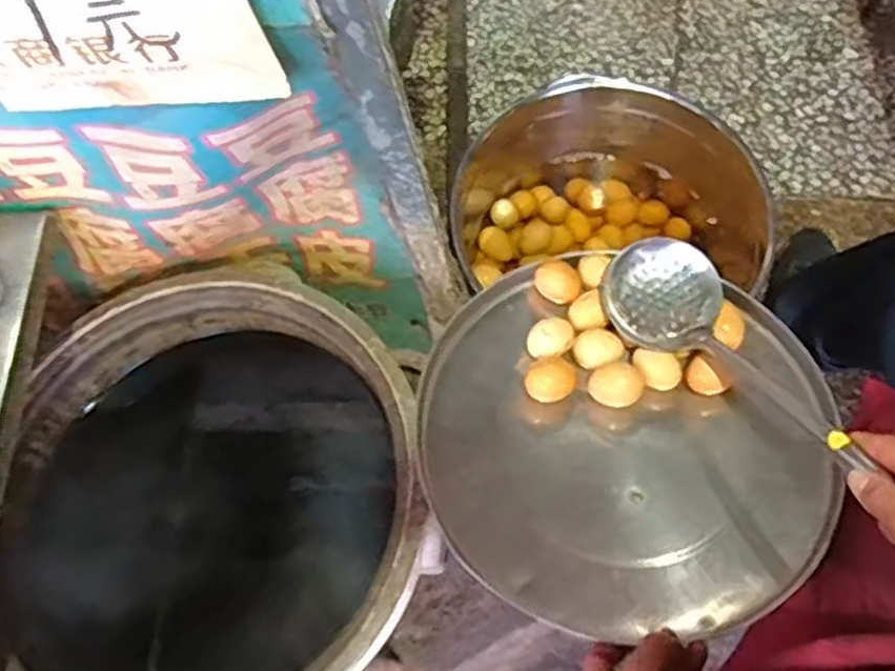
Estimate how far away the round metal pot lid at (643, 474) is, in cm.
75.3
